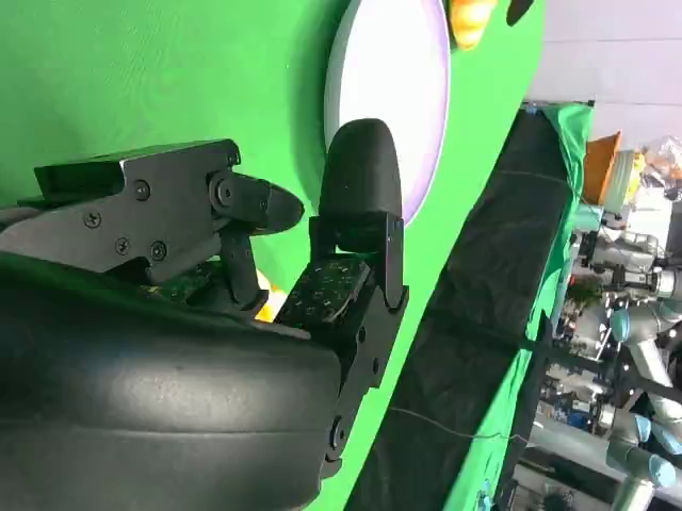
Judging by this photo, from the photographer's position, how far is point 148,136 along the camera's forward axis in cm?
18.3

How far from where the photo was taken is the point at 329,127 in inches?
10.39
